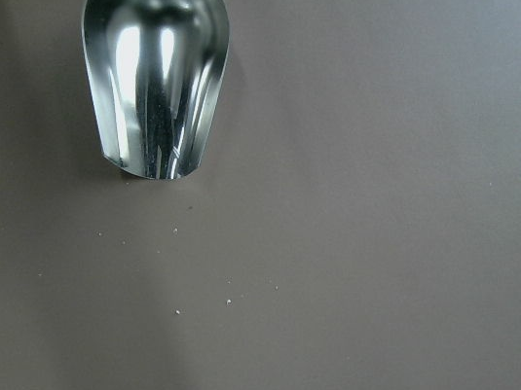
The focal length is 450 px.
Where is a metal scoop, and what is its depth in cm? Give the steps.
Pixel: (157, 34)
Edges: (90, 79), (221, 79)
Apparent size = 221 - 90 = 131 px
Real size ≈ 8.8 cm
Distance from the camera = focal length · real size / apparent size = 450 · 8.8 / 131 = 30.2 cm
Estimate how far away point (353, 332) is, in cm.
35.1
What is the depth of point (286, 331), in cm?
34.9
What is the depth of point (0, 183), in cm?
33.5
